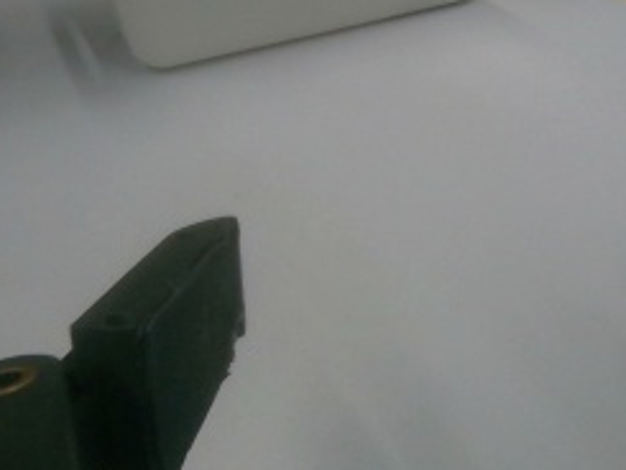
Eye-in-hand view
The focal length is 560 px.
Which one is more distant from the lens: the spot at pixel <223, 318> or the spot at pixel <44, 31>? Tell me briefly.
That would be the spot at pixel <44, 31>.
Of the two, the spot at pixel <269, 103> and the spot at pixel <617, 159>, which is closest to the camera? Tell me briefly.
The spot at pixel <617, 159> is closer.
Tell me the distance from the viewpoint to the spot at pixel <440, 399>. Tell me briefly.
Maybe 190 mm.
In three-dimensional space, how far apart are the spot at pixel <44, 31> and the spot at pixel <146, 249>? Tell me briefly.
Roughly 229 mm in a straight line.
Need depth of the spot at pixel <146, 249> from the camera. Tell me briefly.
Roughly 248 mm.
